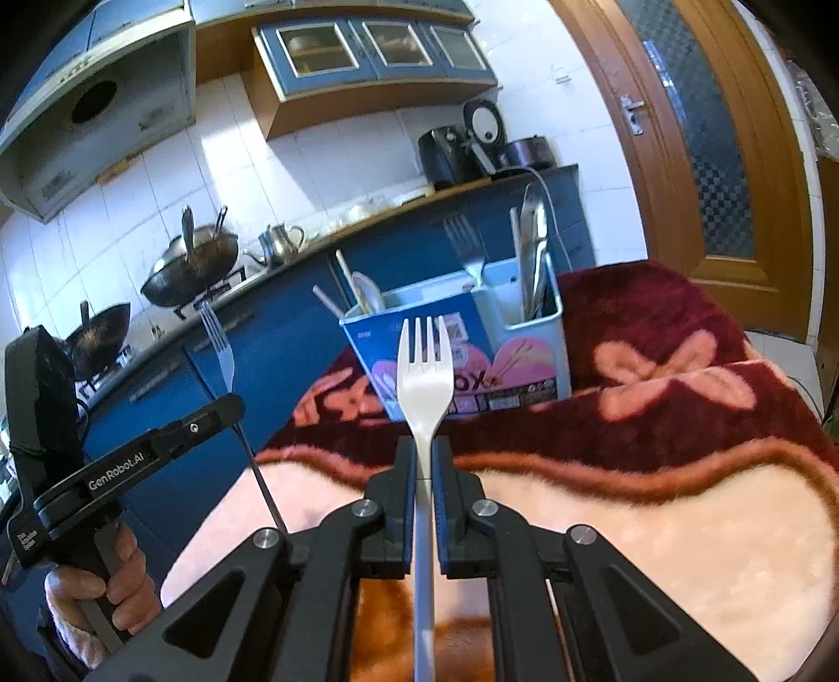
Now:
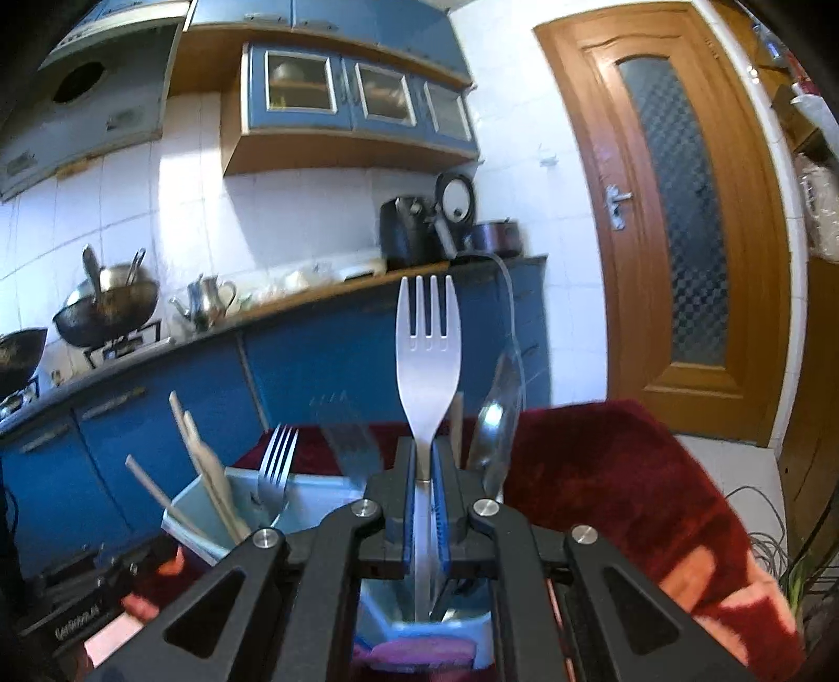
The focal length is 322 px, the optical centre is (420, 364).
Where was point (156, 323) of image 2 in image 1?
[240, 269]
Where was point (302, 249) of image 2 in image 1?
[355, 188]
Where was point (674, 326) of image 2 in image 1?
[703, 221]
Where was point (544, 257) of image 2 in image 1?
[575, 166]
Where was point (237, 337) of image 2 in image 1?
[325, 258]
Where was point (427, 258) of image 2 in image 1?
[471, 176]
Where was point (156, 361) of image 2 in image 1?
[258, 288]
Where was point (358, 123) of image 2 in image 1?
[381, 72]
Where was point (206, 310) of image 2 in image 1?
[280, 253]
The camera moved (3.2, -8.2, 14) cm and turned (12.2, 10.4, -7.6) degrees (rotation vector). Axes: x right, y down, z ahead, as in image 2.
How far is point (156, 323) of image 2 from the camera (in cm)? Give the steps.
Same point in image 1: (240, 269)
Lens distortion: too large to triangulate
Depth ≈ 60.7 cm
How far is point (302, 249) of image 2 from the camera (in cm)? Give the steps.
Same point in image 1: (355, 188)
Lens distortion: too large to triangulate
Depth ≈ 109.9 cm
